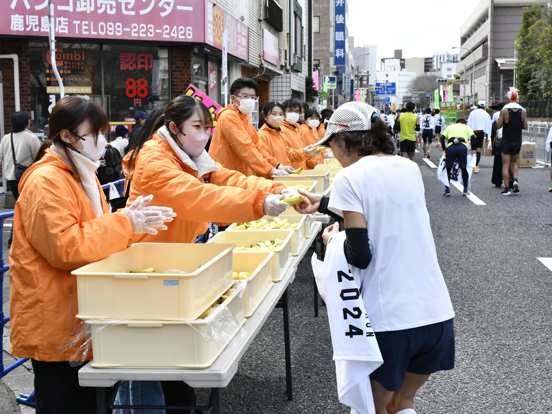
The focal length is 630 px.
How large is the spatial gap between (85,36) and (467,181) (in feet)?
31.2

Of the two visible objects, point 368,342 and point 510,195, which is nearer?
point 368,342

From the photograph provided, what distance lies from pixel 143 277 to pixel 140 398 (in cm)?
97

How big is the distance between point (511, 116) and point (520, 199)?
6.30 feet

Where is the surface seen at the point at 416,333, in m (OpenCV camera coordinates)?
(0.62, 0.56, 2.78)

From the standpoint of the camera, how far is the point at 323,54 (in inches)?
2434

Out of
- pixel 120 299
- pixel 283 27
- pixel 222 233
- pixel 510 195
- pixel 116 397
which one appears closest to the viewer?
pixel 120 299

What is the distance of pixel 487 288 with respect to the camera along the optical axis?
7235 mm

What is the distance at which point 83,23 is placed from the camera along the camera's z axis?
47.1 ft

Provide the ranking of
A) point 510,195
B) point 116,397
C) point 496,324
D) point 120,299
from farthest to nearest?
1. point 510,195
2. point 496,324
3. point 116,397
4. point 120,299

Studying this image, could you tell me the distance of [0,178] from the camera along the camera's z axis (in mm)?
14525

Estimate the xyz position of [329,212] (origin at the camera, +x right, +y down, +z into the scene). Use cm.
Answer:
(27, 3, 320)

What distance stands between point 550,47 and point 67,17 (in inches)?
1591

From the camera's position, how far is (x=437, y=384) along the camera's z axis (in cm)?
475

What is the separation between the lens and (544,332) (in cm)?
577

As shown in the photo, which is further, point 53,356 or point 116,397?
point 116,397

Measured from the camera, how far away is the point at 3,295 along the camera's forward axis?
685 cm

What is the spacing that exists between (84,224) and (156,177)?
70 centimetres

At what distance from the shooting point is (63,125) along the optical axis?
2.89 m

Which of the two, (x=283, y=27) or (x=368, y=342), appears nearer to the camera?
(x=368, y=342)

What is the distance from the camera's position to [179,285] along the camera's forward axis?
2582 millimetres

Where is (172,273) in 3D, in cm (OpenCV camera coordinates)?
(-49, 31, 295)

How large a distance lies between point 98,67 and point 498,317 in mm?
11845
